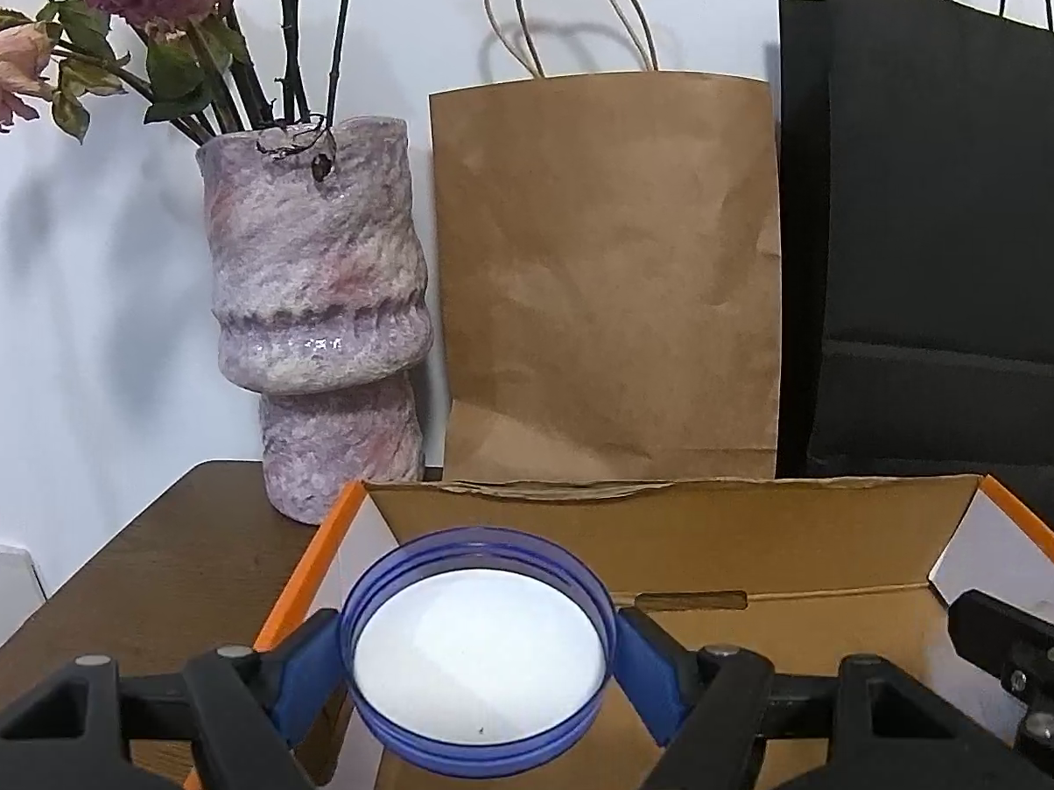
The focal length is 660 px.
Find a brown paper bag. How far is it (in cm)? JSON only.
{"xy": [607, 209], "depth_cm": 34.2}
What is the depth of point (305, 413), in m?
0.375
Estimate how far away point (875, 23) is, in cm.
23.1
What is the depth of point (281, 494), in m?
0.408
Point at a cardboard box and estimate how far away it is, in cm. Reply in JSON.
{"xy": [807, 572], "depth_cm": 30.6}
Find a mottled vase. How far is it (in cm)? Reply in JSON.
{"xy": [320, 311], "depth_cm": 33.2}
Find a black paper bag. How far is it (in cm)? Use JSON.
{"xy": [973, 165], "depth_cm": 24.5}
